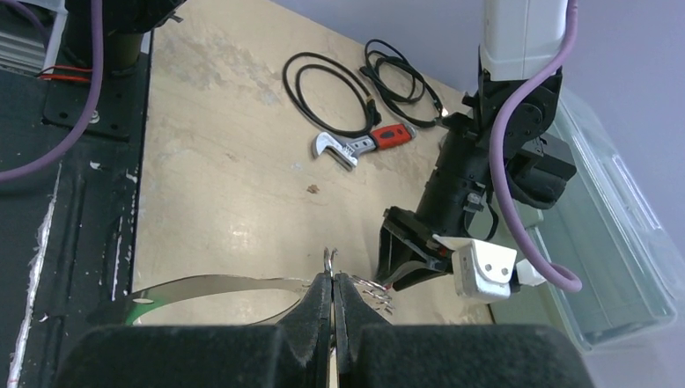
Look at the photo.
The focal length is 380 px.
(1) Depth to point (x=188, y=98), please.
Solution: 44.7 centimetres.
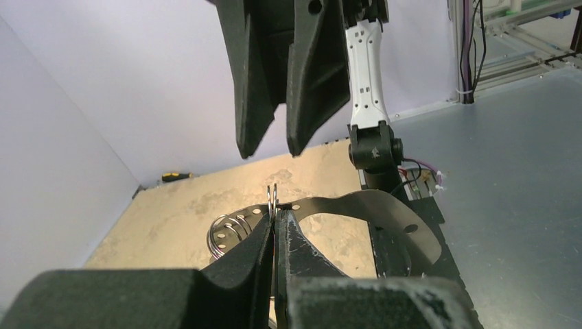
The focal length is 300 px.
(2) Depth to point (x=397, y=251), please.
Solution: 47.7 centimetres.
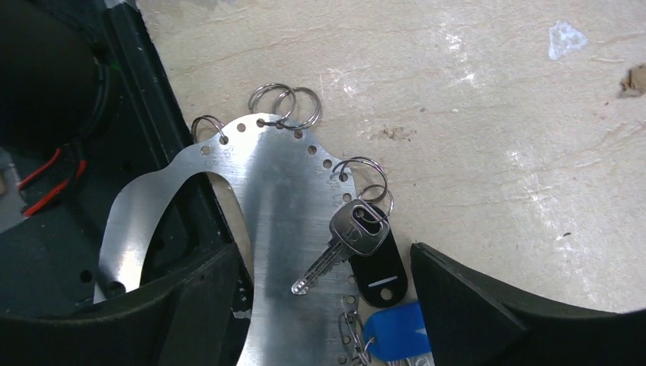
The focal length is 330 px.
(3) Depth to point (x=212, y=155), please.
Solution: 16.1 centimetres.
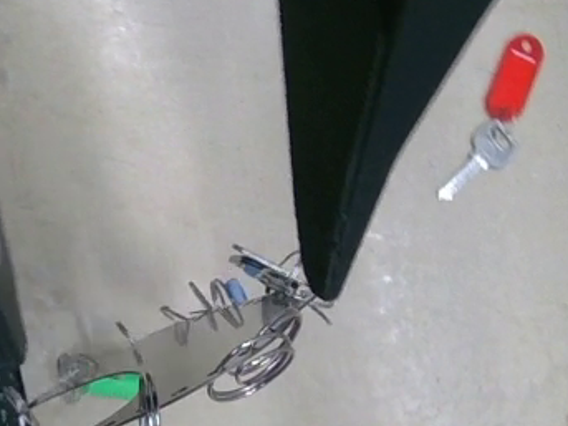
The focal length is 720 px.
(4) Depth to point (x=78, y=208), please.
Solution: 36.6 centimetres.
